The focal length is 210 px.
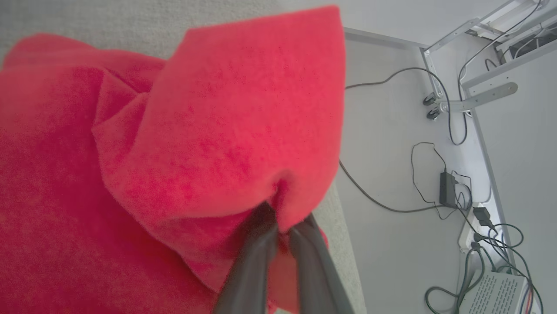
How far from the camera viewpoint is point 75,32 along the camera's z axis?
15.7cm

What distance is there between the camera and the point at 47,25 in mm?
150

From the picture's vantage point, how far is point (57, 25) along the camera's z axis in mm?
153

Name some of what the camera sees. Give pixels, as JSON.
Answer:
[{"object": "black adapter", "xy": [447, 189]}, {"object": "pale floor", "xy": [391, 143]}]

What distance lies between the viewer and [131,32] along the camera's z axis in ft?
0.58

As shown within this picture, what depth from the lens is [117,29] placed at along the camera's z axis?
17.3 cm

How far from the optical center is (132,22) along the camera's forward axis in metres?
0.18

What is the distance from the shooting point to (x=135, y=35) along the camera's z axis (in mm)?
178
